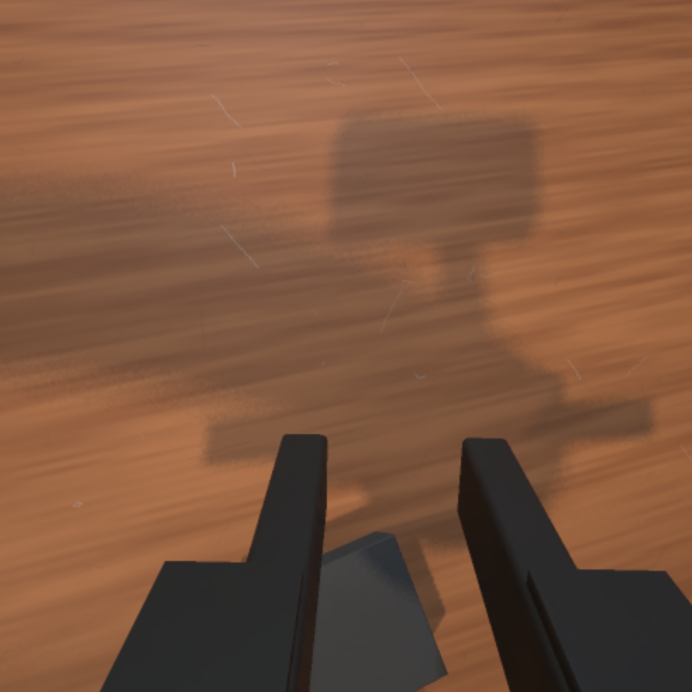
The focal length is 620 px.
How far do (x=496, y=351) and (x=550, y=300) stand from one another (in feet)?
0.10

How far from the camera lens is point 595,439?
0.689 feet

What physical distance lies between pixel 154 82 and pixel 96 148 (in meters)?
0.03

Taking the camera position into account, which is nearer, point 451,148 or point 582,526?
point 582,526

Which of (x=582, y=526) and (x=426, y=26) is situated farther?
(x=426, y=26)

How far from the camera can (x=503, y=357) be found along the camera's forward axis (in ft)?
0.69

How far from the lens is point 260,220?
0.21 meters

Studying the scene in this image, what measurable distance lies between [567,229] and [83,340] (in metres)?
0.17

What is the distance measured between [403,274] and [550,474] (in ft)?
0.27

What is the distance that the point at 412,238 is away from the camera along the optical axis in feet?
0.71

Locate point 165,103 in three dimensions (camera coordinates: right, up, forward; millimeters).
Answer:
(-61, 82, 212)

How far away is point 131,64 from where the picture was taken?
8.39 inches

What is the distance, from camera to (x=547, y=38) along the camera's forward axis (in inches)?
9.86

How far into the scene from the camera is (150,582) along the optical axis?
0.17 meters

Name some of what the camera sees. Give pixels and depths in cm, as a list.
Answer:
- block (367, 636): 15.9 cm

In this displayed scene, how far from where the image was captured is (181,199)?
0.20 metres

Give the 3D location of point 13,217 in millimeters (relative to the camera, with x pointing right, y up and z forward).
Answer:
(-102, 39, 193)
